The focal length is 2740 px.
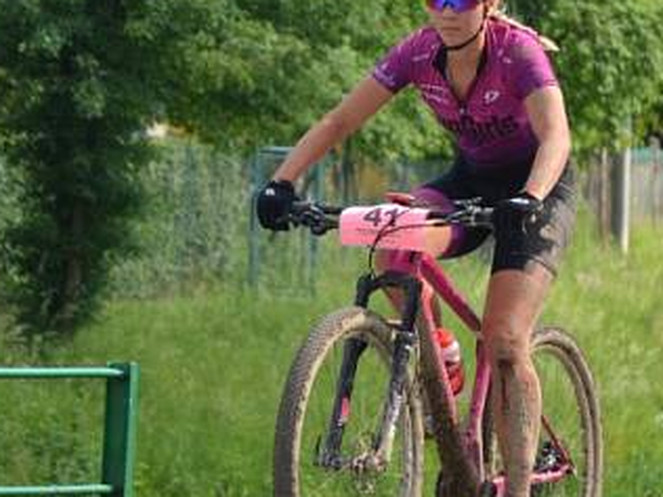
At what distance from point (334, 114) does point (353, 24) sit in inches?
567

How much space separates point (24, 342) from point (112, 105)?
7.52 ft

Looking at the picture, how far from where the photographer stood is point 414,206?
8351 mm

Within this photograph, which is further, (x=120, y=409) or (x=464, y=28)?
(x=120, y=409)

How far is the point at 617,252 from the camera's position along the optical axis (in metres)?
35.5

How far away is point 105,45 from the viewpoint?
22423mm

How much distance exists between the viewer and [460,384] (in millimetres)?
8831

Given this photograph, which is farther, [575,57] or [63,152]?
[575,57]

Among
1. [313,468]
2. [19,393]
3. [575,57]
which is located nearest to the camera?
[313,468]

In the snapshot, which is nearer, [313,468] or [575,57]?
[313,468]

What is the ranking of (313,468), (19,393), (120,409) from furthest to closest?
(19,393) → (120,409) → (313,468)

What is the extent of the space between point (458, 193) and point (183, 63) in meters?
13.1

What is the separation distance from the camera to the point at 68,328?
77.5 ft

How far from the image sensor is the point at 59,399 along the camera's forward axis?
21.1 metres

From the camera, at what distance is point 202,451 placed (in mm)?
20160

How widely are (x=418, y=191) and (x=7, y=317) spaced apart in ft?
50.5

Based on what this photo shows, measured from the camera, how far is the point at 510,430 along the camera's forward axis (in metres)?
8.77

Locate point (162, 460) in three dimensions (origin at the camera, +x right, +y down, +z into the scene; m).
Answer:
(-1.22, 1.53, 19.94)

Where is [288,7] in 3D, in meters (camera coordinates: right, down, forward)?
(-0.35, -1.96, 22.36)

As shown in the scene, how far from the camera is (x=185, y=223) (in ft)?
99.2

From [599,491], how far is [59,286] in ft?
46.3

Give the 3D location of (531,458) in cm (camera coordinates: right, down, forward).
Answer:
(65, 68, 882)

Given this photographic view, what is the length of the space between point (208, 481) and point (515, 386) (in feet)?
36.3
